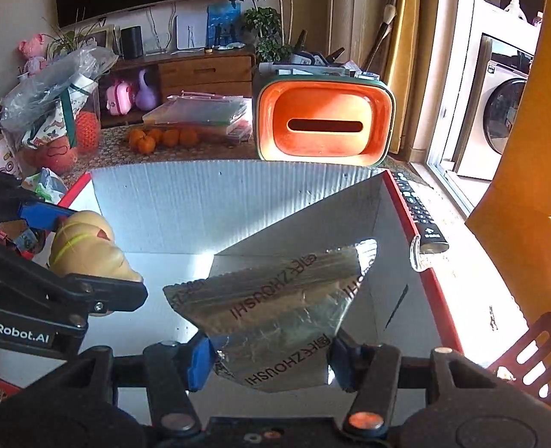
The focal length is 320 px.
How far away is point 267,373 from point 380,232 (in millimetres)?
190

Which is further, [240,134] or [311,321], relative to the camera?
[240,134]

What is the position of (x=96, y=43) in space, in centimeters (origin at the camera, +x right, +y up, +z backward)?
(-114.4, 121.0, -159.7)

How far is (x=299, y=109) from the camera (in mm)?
393

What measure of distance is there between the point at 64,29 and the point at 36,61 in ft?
1.031

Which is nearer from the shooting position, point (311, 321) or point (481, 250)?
point (311, 321)

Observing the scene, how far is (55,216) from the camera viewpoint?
6.84 inches

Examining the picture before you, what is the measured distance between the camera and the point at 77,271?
13.9 centimetres

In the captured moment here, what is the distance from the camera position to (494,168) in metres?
1.521

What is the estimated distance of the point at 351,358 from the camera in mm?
94

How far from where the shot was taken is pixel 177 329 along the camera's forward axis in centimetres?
25.6

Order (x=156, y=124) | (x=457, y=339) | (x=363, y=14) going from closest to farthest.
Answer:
1. (x=457, y=339)
2. (x=156, y=124)
3. (x=363, y=14)

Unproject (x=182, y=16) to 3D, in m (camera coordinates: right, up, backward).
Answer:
(-0.566, 1.300, -1.617)

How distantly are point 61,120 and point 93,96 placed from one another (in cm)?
7.8

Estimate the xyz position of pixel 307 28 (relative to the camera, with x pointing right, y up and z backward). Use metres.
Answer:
(0.179, 1.116, -1.564)

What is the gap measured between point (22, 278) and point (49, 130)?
491 millimetres

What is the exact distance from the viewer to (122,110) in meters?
1.631

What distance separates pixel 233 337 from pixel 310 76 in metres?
0.355

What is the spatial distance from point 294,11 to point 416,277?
1.794 metres

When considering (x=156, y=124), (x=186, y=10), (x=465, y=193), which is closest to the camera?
(x=156, y=124)

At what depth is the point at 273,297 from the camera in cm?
10.6

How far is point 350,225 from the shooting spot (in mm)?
294

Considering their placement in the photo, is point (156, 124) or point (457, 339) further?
point (156, 124)
